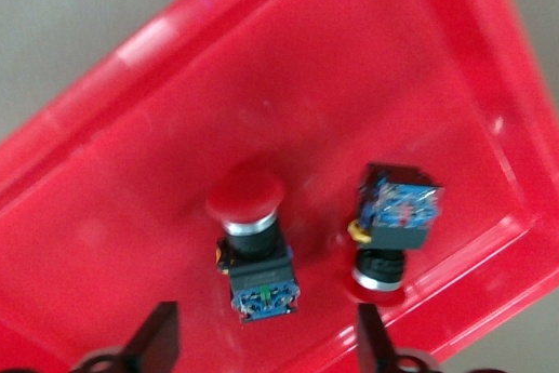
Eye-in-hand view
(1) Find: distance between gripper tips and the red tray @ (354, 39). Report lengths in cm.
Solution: 14
